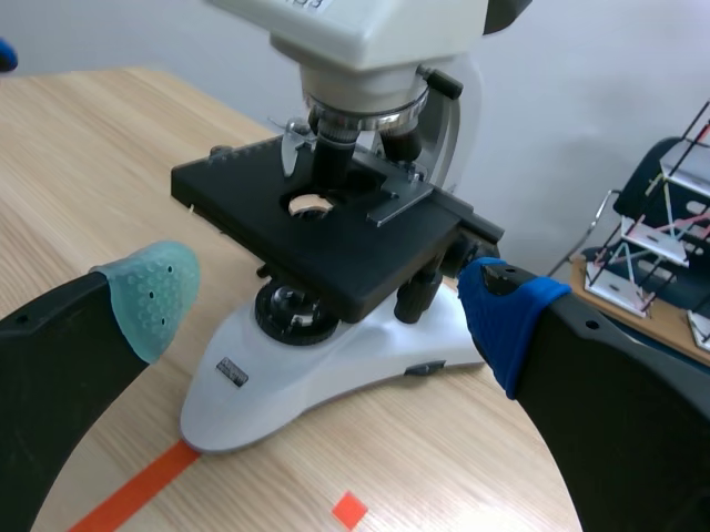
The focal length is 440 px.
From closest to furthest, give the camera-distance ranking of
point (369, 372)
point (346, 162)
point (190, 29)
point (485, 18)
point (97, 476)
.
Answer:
point (485, 18)
point (346, 162)
point (97, 476)
point (369, 372)
point (190, 29)

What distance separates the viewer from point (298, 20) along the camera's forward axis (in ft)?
0.51

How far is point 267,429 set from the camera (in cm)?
31.2

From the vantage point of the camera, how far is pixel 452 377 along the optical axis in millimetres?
423

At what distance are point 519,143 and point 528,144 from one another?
27 mm

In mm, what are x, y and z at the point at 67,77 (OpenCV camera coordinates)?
(-488, -309, 708)

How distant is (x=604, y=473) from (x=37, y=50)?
1.40m

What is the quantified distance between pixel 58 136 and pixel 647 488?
0.71 meters

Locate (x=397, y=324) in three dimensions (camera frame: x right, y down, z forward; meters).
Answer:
(0.030, 0.051, 0.370)

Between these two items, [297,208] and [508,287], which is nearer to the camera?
[508,287]

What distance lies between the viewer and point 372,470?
1.096ft

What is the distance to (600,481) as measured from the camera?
7.8cm

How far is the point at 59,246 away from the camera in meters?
0.43

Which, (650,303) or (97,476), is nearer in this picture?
(97,476)

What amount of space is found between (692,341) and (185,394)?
120.7 cm

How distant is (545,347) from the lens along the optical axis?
95 millimetres

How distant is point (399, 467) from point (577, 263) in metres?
1.09

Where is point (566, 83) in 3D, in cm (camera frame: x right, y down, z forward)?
(56.9, -50.3, 119.8)

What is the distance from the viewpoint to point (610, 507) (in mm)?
76

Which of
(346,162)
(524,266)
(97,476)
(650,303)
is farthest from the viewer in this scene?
(524,266)

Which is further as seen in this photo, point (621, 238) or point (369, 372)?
point (621, 238)

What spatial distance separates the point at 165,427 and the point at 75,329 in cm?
27.2

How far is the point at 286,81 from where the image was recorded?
1198 mm
